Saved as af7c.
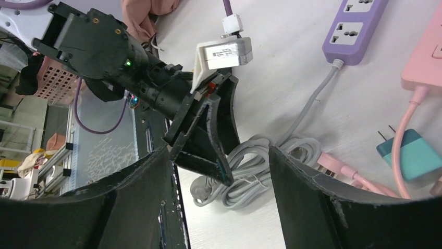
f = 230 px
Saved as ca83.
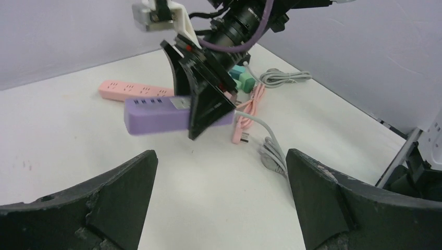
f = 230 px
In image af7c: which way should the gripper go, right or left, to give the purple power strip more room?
Left
